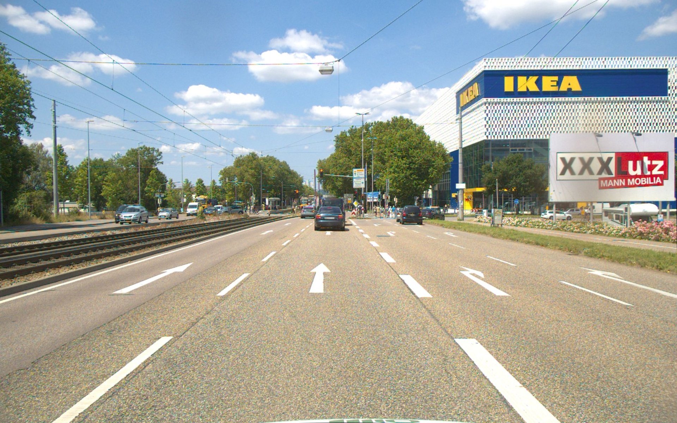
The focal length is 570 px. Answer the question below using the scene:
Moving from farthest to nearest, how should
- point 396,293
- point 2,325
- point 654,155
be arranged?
point 654,155, point 396,293, point 2,325

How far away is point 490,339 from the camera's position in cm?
642

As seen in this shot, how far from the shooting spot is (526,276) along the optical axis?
12.5m

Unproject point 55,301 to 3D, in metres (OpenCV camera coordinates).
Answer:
(-4.57, 1.42, 9.00)

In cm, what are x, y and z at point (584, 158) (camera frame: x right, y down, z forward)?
(1558, -309, 3682)

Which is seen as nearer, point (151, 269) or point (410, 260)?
point (151, 269)

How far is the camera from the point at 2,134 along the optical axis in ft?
133

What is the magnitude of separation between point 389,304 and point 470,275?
13.8 ft

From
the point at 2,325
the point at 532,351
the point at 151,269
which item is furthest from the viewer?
the point at 151,269

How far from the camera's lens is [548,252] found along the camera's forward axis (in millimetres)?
19705

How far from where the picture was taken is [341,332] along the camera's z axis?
6.90 m

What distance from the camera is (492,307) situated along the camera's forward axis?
8545mm

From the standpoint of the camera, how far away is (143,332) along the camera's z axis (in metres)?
6.76

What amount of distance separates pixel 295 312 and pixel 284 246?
41.6ft

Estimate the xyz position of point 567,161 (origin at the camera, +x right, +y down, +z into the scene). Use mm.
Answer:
(14504, -2836, 36867)

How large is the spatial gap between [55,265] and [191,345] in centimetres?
970

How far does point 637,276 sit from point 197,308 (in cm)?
979

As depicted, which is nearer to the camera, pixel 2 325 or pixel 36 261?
pixel 2 325

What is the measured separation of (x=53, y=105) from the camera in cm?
6015

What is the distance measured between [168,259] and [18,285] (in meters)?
5.73

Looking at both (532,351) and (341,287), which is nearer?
(532,351)

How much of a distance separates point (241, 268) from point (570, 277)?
296 inches

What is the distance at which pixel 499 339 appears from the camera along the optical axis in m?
6.48
